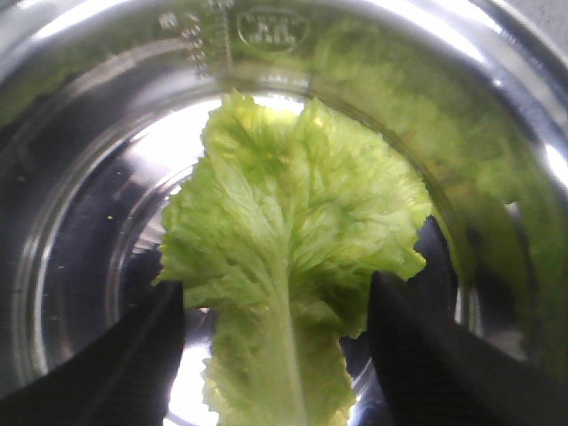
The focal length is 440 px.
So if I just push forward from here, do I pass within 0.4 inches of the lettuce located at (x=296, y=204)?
No

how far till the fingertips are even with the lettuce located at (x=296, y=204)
0.02 meters

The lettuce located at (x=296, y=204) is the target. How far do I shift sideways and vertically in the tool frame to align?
Right: 0.01 meters, up: 0.02 meters

